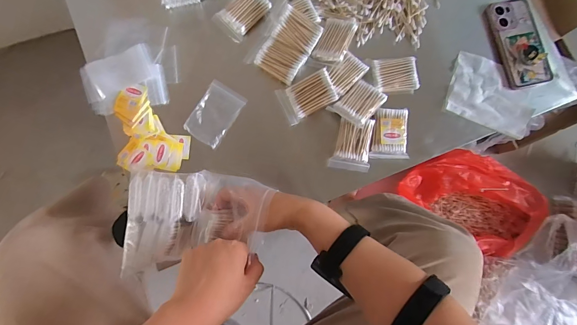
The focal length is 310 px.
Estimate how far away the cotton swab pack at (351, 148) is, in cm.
51.7
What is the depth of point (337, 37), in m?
0.522
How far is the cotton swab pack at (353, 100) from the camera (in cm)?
51.2
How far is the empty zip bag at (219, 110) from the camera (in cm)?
52.4
